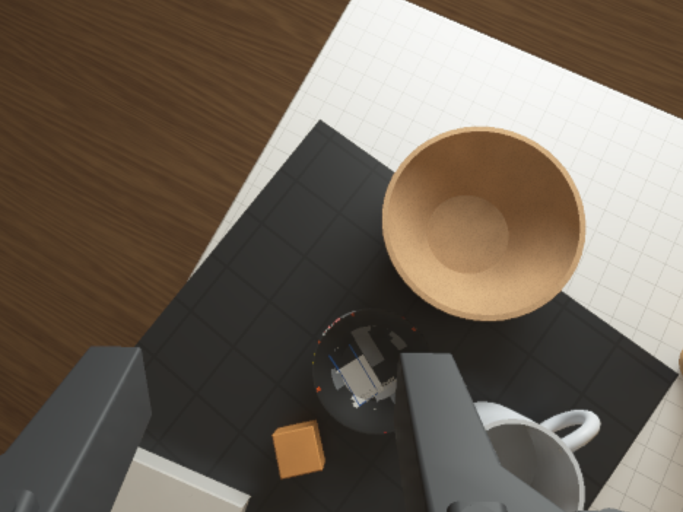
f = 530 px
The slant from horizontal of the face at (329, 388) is 55°.
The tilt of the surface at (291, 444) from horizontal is 0°.
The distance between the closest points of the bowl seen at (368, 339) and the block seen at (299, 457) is 1.6 cm.
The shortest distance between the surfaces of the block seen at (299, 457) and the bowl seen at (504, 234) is 13.2 cm.
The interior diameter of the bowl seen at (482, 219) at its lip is 14.3 cm.
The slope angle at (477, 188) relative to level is 46°.
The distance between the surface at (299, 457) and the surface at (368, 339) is 10.8 cm.
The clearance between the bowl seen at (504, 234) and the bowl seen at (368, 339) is 2.6 cm.
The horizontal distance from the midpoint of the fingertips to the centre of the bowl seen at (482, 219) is 14.5 cm.
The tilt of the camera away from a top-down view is 9°.
